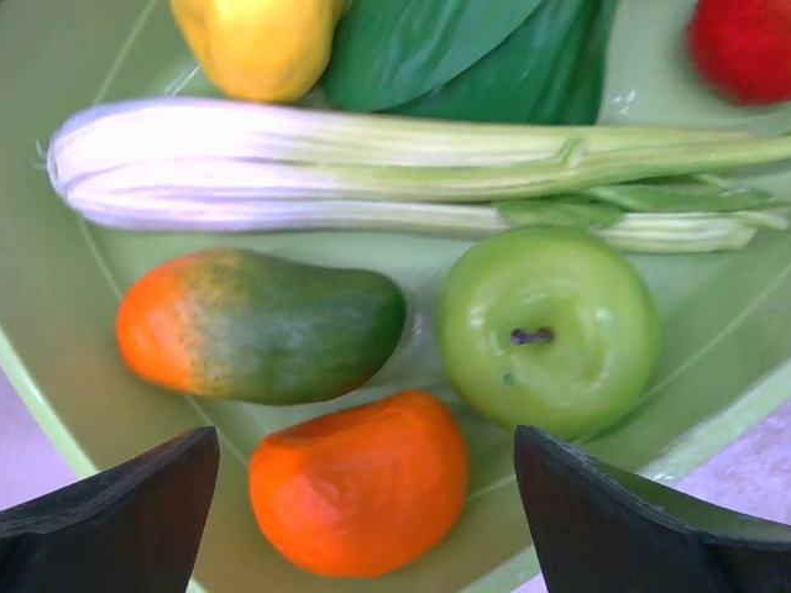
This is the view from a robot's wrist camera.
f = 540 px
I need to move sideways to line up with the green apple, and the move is 0.06m right.
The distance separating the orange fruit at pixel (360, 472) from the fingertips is 0.04m.
